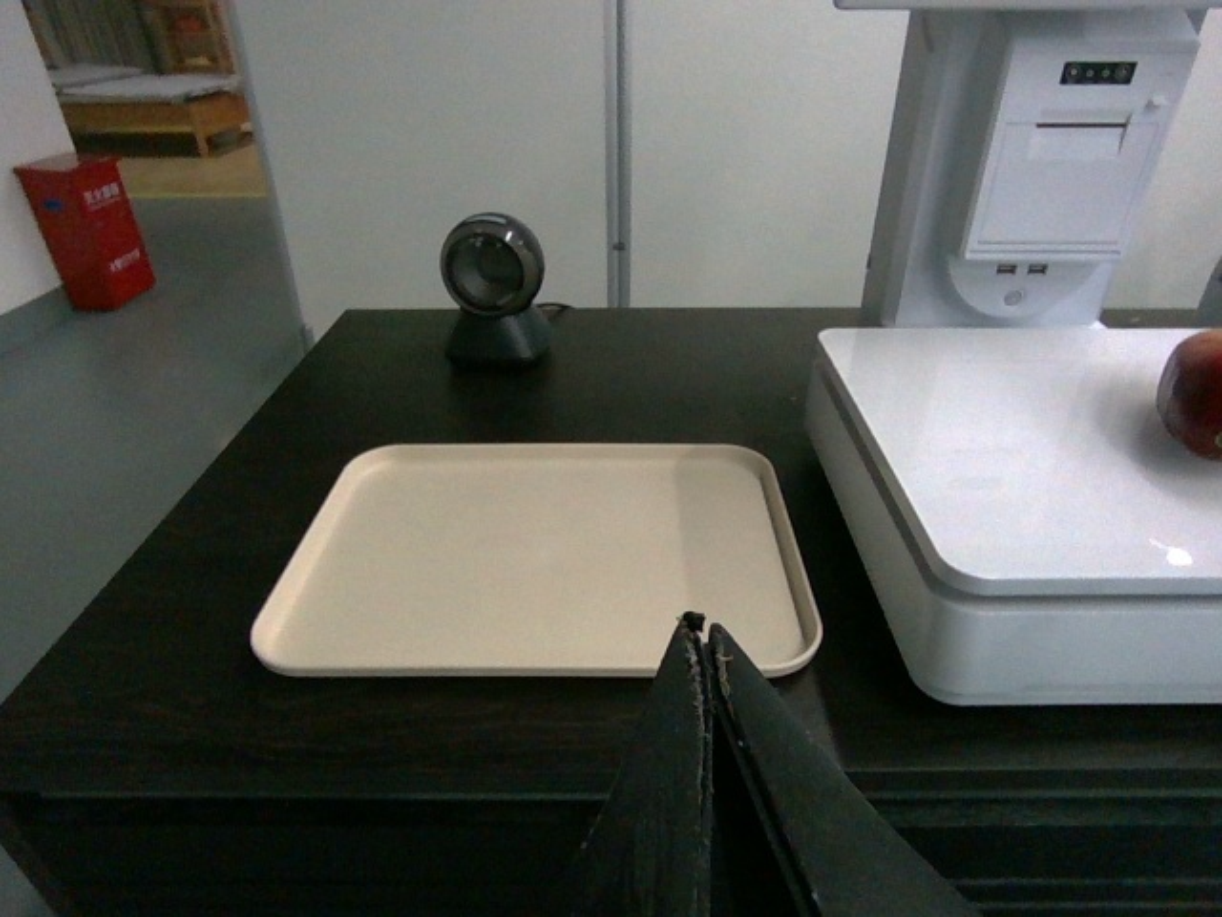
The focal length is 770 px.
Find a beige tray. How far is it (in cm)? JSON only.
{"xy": [447, 558], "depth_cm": 47.3}
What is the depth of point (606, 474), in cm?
55.0
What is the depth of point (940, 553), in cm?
33.7
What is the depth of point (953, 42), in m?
0.528
